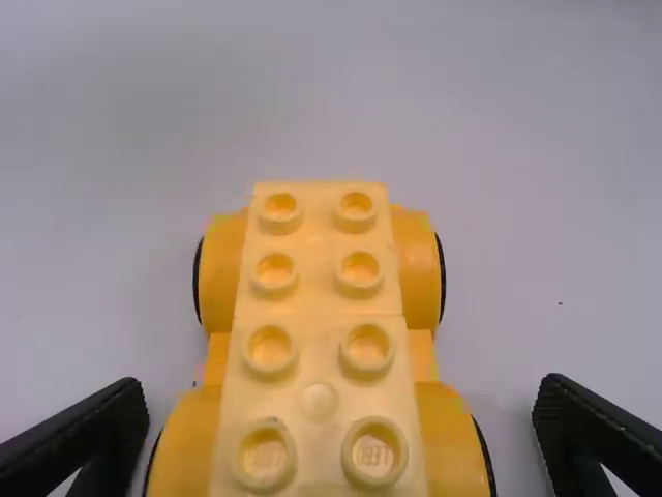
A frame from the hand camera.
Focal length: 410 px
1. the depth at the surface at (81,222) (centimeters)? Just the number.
14.1
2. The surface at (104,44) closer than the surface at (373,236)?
No
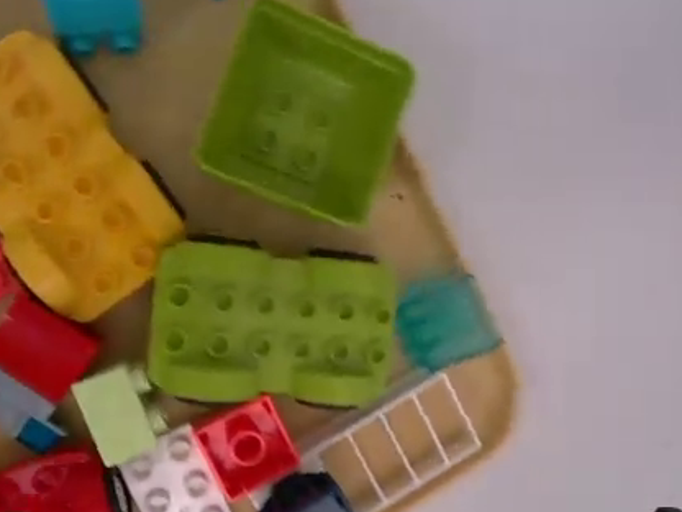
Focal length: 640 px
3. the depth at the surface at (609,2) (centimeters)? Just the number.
31.5
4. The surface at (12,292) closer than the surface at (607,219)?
Yes
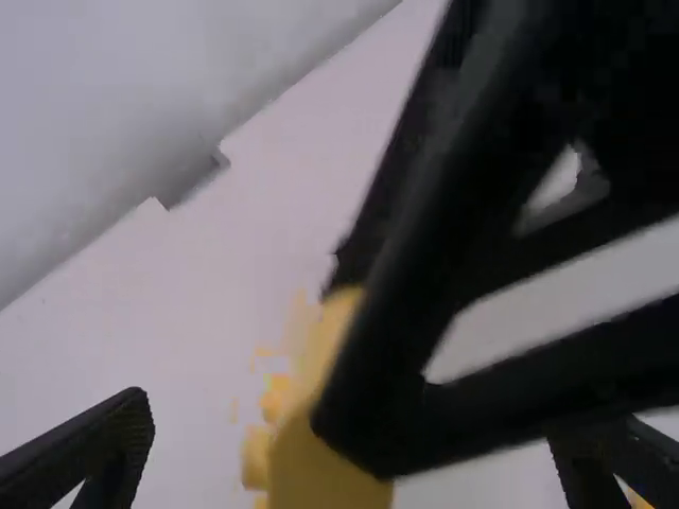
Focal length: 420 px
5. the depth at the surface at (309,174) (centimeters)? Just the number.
32.8
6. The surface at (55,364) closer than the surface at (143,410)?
No
